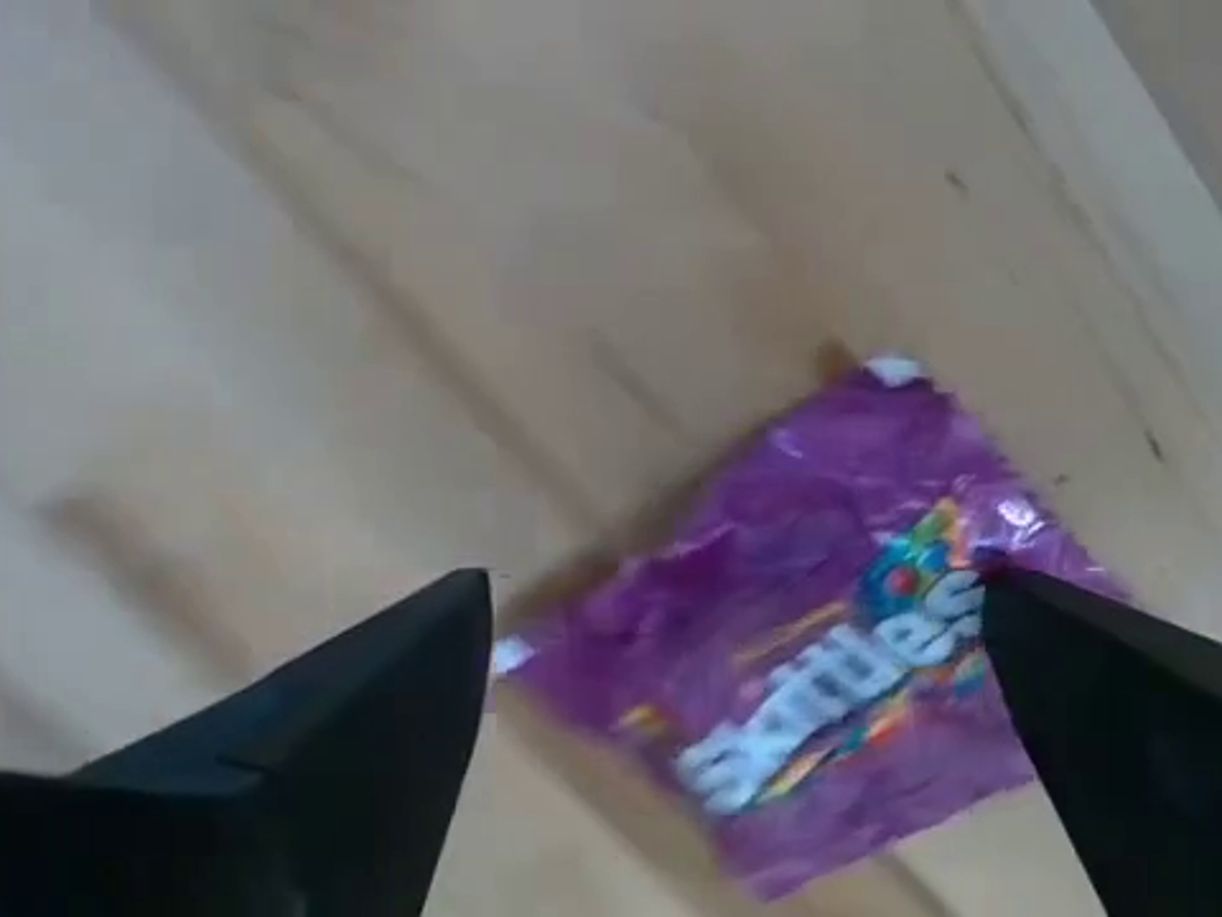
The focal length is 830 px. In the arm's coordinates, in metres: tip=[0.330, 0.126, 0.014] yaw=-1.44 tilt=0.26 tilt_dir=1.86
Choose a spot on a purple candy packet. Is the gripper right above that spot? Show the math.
Purple candy packet: pixel (770, 661)
Going straight down, the gripper lands at: (780, 536)
Offset right in the image ~ 0.000 m
Offset up in the image ~ -0.021 m
Image right, in the arm's axes = (cos(yaw), sin(yaw)) = (cos(-1.44), sin(-1.44)) = (0.130, -0.991)
Image up, in the arm's axes = (-sin(yaw), cos(yaw)) = (0.991, 0.130)
Move = offset right * image right + offset up * image up = 0.000 * (0.130, -0.991) + (-0.021) * (0.991, 0.130) = (-0.021, -0.003) m
Goal = tip + move = (0.330, 0.126) + (-0.021, -0.003) = (0.309, 0.123) m
Length of the move = sqrt((-0.021)**2 + (-0.003)**2) = 0.021 m
Lined up (within 0.02 m)? 0.021 >= 0.02, so no
